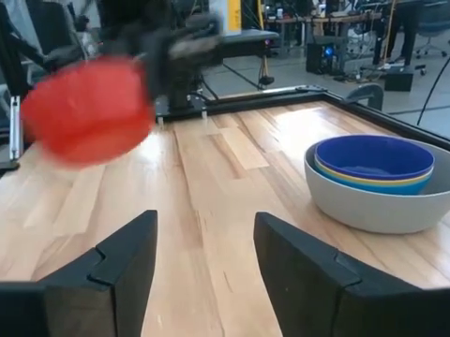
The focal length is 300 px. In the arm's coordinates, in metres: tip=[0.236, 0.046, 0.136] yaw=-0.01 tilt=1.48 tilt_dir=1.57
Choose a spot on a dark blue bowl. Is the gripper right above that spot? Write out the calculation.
Dark blue bowl: at (364, 155)
Where the gripper would land: below the image
Error right in the image ≈ 0.223 m
Error up in the image ≈ 0.287 m
Image right, in the arm's axes = (cos(yaw), sin(yaw)) = (cos(-0.01), sin(-0.01)) = (1.000, -0.010)
Image up, in the arm's axes = (-sin(yaw), cos(yaw)) = (0.010, 1.000)
Move = error right × image right + error up × image up = 0.223 × (1.000, -0.010) + 0.287 × (0.010, 1.000) = (0.226, 0.285) m
Target = tip + move = (0.236, 0.046) + (0.226, 0.285) = (0.462, 0.331) m
Distance to move = √(0.226² + 0.285²) = 0.364 m
Lined up (within 0.02 m)? 0.364 ≥ 0.02, so no
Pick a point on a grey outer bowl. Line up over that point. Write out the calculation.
Grey outer bowl: at (374, 212)
Where the gripper would land: below the image
Error right in the image ≈ 0.168 m
Error up in the image ≈ 0.163 m
Image right, in the arm's axes = (cos(yaw), sin(yaw)) = (cos(-0.01), sin(-0.01)) = (1.000, -0.010)
Image up, in the arm's axes = (-sin(yaw), cos(yaw)) = (0.010, 1.000)
Move = error right × image right + error up × image up = 0.168 × (1.000, -0.010) + 0.163 × (0.010, 1.000) = (0.170, 0.161) m
Target = tip + move = (0.236, 0.046) + (0.170, 0.161) = (0.406, 0.207) m
Distance to move = √(0.170² + 0.161²) = 0.234 m
Already lined up (within 0.02 m)? 0.234 ≥ 0.02, so no
